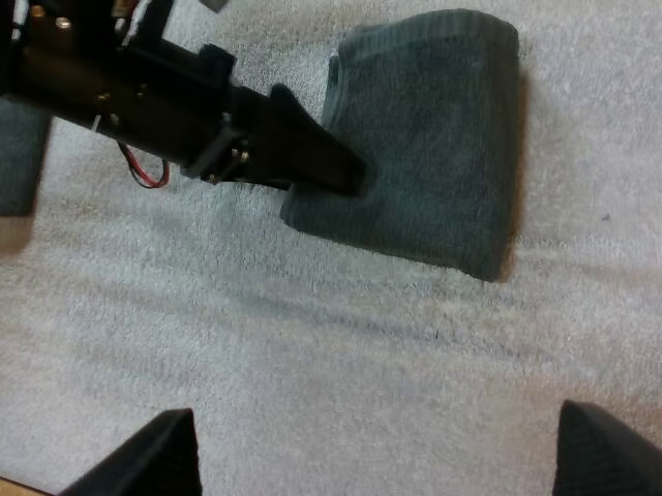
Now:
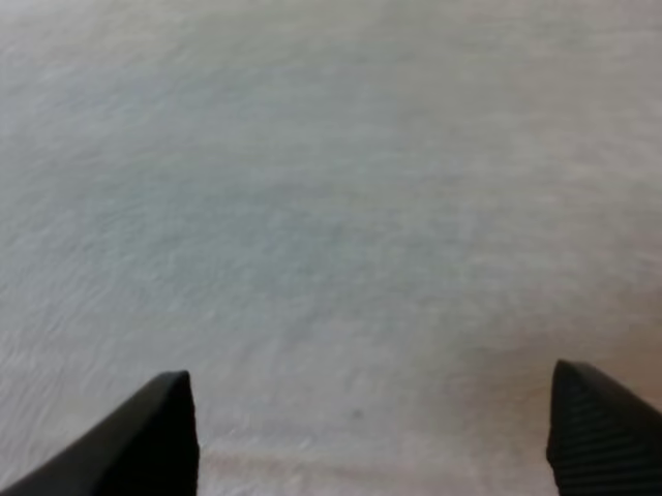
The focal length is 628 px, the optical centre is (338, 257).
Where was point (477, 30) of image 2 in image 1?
out of view
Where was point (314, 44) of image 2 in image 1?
out of view
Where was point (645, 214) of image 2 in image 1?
out of view
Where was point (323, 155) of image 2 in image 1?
out of view
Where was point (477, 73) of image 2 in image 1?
out of view
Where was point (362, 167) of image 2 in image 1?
out of view
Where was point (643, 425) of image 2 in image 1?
on the gripper
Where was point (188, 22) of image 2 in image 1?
out of view
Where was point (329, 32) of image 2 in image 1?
out of view
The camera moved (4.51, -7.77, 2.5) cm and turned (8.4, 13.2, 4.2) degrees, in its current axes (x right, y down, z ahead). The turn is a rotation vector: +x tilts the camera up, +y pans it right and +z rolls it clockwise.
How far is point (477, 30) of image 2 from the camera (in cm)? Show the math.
Match in image 1: out of view, so can't triangulate
Depth ≈ 43.7 cm
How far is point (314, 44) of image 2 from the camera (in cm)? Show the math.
Match in image 1: out of view, so can't triangulate
Depth ≈ 45.6 cm
